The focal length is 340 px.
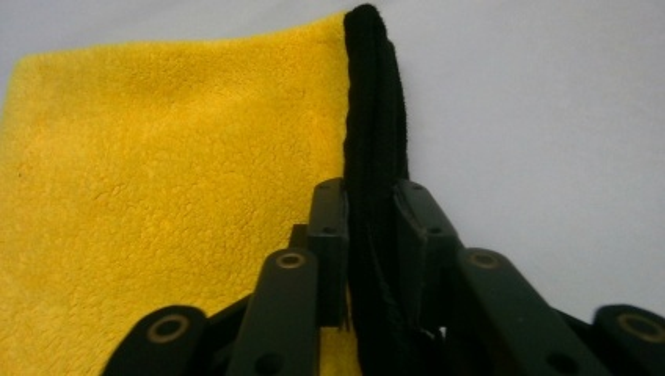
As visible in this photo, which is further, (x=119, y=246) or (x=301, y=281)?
(x=119, y=246)

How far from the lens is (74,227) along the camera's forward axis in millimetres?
119

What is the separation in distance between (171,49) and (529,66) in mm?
151

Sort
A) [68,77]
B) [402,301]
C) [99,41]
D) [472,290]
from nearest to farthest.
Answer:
[472,290], [402,301], [68,77], [99,41]

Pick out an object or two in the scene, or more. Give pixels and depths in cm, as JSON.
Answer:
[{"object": "yellow cloth", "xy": [159, 179], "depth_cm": 12.6}]

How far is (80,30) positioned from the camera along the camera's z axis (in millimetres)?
170

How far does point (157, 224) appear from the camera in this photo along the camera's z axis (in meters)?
0.12

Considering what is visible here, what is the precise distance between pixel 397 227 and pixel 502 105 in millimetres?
86

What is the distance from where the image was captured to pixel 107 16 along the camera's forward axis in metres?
0.17

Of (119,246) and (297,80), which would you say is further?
(297,80)

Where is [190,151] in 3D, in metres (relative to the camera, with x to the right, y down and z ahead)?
(-0.055, -0.014, 0.130)

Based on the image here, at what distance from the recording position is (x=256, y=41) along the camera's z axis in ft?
0.47

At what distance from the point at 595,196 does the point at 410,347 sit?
9.5 cm

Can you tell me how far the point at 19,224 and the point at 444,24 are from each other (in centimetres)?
19.2

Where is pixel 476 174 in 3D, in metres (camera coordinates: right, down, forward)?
(0.054, -0.005, 0.128)

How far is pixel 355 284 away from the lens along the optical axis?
0.284 feet

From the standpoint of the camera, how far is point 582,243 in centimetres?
11.5

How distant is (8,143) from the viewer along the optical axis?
0.421 feet
